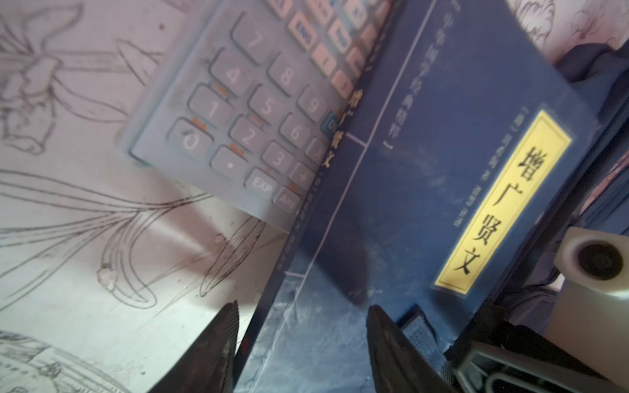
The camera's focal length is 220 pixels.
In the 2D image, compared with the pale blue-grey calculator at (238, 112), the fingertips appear lower.
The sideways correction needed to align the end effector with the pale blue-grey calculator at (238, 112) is 20 mm left.
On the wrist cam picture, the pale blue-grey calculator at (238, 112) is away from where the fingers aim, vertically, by 78 mm up.
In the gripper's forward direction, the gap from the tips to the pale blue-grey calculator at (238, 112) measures 8 mm.
